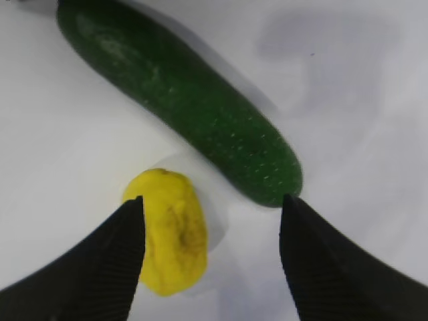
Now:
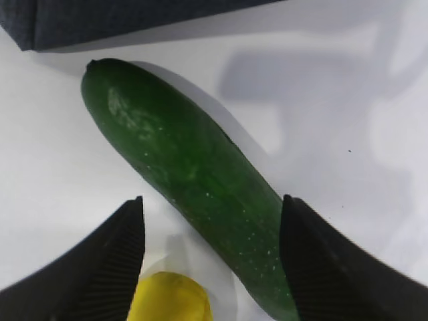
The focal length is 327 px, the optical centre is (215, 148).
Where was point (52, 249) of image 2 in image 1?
[70, 160]
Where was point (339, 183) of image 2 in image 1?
[314, 82]
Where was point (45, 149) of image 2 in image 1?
[46, 79]
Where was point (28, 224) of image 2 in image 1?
[47, 141]
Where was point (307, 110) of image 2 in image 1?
[270, 17]
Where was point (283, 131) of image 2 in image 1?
[250, 40]
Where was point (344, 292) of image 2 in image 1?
on the gripper
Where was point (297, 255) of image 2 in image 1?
on the gripper
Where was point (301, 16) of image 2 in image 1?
out of view
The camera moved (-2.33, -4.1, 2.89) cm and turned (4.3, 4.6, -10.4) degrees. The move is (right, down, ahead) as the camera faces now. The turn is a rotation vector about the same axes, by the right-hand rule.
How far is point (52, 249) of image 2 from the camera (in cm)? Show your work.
Match in image 1: (70, 160)
Lens distortion: small
Without the rotation = (70, 160) rotated by (-4.3, -4.6, 10.4) degrees = (35, 156)
Disparity in y = 156 − 249 = -93 px
Pixels from centre = 156 − 148 = 8 px
Depth = (focal length × move down − pixels from centre × move ahead) / disparity = (327 × (-4.1) − 8 × 2.89) / (-93) = (-1340.7 − 23.12) / (-93) = -1363.82 / (-93) = 14.7 cm
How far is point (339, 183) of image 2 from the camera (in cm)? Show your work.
Match in image 1: (314, 82)
Lens distortion: small
Without the rotation = (314, 82) rotated by (-4.3, -4.6, 10.4) degrees = (293, 124)
Disparity in y = 124 − 183 = -59 px
Pixels from centre = 124 − 148 = -24 px
Depth = (focal length × move down − pixels from centre × move ahead) / disparity = (327 × (-4.1) − (-24) × 2.89) / (-59) = (-1340.7 − (-69.36)) / (-59) = -1271.34 / (-59) = 21.5 cm
